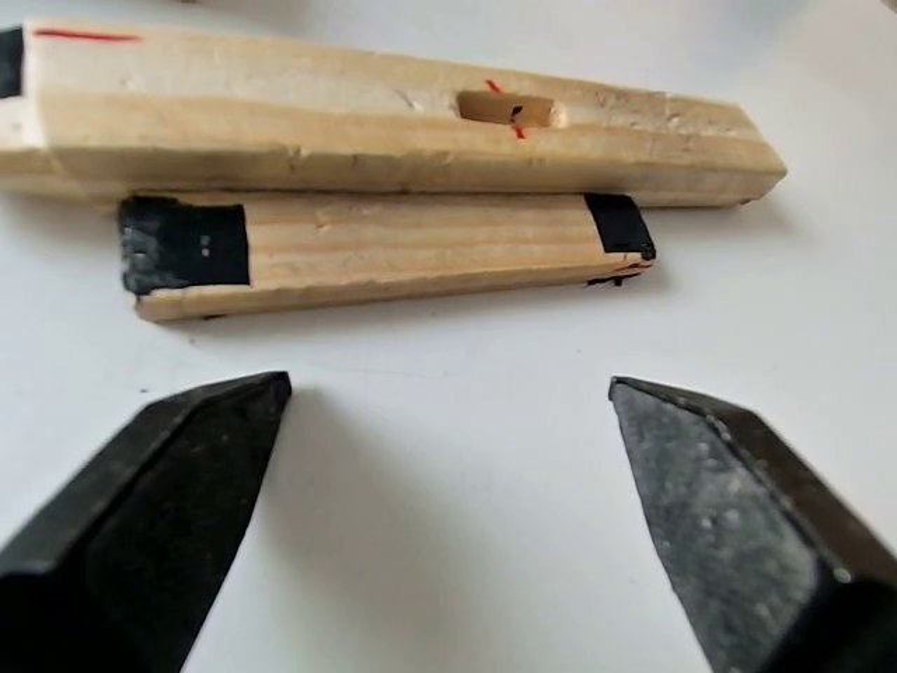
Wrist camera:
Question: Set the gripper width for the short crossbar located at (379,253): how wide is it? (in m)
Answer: 0.026 metres.

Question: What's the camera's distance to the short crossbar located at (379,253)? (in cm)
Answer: 10.2 centimetres.

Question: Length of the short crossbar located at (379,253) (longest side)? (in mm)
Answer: 138 millimetres.

